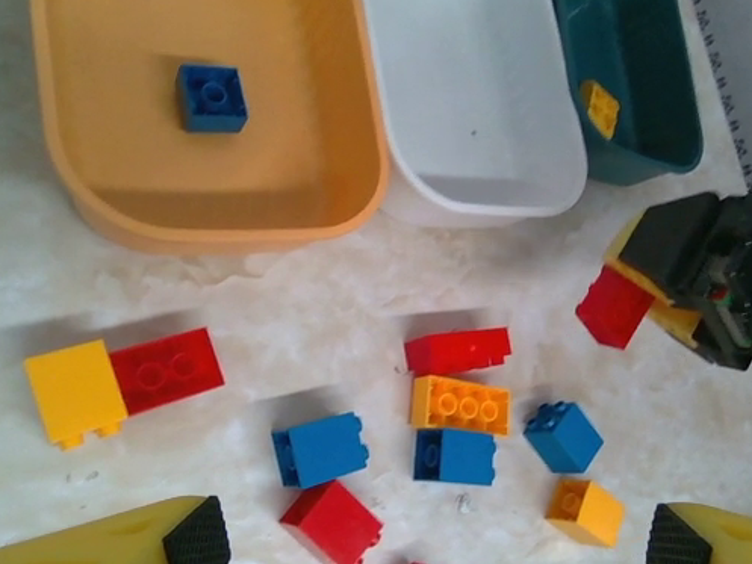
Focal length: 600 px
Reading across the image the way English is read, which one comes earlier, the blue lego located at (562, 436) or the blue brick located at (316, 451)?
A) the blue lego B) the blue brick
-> B) the blue brick
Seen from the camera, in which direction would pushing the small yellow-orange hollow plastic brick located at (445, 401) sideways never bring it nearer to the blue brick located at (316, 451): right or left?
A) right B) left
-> A) right
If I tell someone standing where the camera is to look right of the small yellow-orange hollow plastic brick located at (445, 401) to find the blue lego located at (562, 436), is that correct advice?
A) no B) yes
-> B) yes
